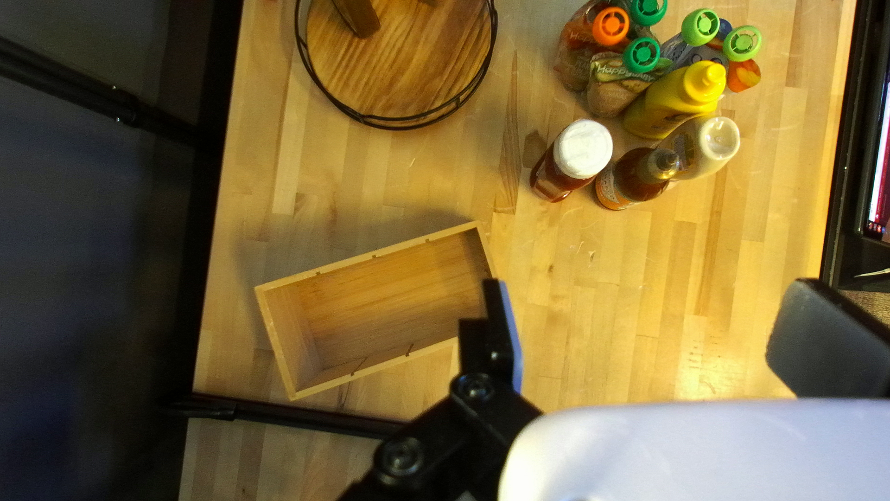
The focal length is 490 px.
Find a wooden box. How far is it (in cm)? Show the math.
Location: (371, 255)
Endpoints: (271, 344), (482, 280)
Apparent span = sqrt((482 - 271)^2 + (344 - 280)^2) = 220 px
Actual span ≈ 25.7 cm
Distance = focal length * actual span / apparent span = 490 * 25.7 / 220 = 57.2 cm
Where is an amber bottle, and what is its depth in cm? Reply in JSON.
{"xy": [640, 178], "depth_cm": 48.4}
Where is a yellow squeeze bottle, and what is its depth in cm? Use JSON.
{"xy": [682, 98], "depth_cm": 48.7}
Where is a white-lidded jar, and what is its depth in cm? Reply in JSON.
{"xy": [584, 149], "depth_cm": 46.4}
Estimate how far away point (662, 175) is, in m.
0.460
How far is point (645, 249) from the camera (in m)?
0.610
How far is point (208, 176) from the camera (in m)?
0.821
